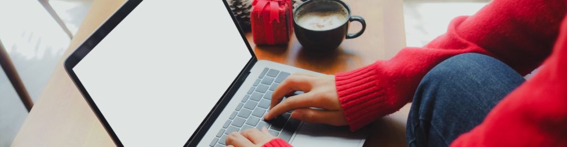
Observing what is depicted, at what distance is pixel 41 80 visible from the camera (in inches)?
62.8

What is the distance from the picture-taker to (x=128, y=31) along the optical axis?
549 millimetres

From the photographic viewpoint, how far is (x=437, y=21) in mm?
1643

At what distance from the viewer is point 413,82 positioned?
2.03 ft

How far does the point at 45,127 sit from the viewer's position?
718mm

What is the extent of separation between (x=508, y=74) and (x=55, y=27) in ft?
5.63

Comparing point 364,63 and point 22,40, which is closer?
point 364,63

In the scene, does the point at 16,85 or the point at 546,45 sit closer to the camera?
the point at 546,45

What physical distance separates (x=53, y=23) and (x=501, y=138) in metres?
1.80

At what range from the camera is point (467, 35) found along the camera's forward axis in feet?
2.05

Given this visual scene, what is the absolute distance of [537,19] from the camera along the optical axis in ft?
1.85

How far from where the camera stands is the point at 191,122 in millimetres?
640

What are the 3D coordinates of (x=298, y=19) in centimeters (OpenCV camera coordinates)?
(3, -9, 78)

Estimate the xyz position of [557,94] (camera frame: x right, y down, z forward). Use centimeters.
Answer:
(17, 1, 28)

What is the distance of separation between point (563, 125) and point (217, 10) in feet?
1.62

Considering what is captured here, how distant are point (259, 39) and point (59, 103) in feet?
1.17

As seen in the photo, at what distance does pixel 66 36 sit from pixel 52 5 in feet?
0.67

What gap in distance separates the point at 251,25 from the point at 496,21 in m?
0.40

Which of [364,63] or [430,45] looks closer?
[430,45]

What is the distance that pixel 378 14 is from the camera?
877 millimetres

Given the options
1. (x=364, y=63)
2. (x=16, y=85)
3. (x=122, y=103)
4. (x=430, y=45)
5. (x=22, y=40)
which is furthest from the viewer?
(x=22, y=40)

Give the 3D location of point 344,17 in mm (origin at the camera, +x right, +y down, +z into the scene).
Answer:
(106, -96, 776)

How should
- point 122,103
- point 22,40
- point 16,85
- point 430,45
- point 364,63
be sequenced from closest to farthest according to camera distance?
1. point 122,103
2. point 430,45
3. point 364,63
4. point 16,85
5. point 22,40
